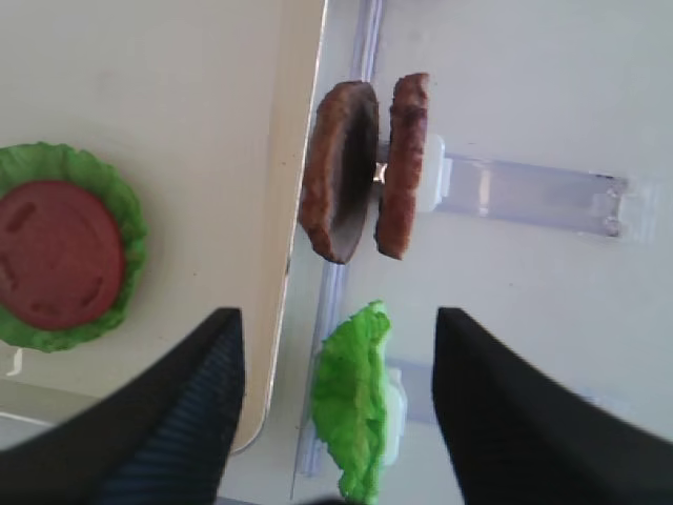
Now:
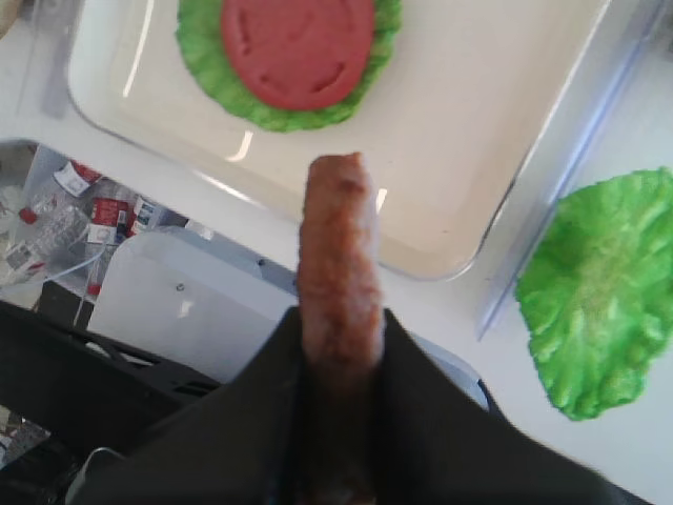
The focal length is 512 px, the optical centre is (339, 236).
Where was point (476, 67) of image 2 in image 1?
[228, 247]
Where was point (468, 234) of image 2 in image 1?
[266, 390]
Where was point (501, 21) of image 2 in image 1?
[236, 207]
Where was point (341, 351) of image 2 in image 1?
moved
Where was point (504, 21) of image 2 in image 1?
[238, 206]
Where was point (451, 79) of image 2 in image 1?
[211, 261]
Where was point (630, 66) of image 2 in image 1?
hidden
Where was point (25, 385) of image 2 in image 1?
out of view
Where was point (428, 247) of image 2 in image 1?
hidden
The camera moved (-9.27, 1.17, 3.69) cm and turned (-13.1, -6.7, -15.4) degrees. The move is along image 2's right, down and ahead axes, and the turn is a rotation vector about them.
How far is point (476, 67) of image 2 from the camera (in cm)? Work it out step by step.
In image 1: (228, 247)
Lens distortion: small
Without the rotation = (228, 247) rotated by (13.1, 6.7, 15.4) degrees = (304, 108)
Parallax in x = 304 - 476 = -172 px
Pixels from centre = 304 - 339 = -35 px
Depth = (focal length * move right - pixels from centre * move ahead) / parallax = (512 * (-9.27) - (-35) * 3.69) / (-172) = (-4746.24 - (-129.15)) / (-172) = -4617.09 / (-172) = 26.8 cm
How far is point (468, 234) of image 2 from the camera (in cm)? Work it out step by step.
In image 1: (266, 390)
Lens distortion: small
Without the rotation = (266, 390) rotated by (13.1, 6.7, 15.4) degrees = (306, 253)
Parallax in x = 306 - 468 = -162 px
Pixels from centre = 306 - 339 = -33 px
Depth = (focal length * move right - pixels from centre * move ahead) / parallax = (512 * (-9.27) - (-33) * 3.69) / (-162) = (-4746.24 - (-121.77)) / (-162) = -4624.47 / (-162) = 28.5 cm
